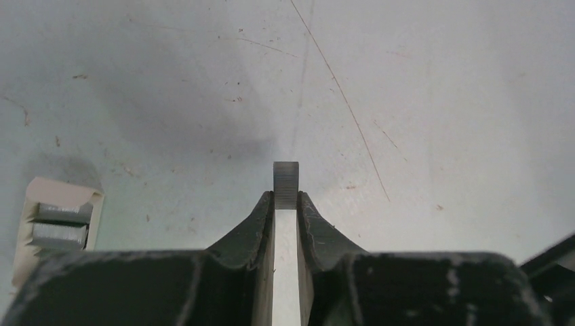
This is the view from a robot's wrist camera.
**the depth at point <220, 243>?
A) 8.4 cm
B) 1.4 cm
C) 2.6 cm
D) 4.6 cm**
A

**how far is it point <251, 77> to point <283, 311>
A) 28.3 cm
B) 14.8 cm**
B

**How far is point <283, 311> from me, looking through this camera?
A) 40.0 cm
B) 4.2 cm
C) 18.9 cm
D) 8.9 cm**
C

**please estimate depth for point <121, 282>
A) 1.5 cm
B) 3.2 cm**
B

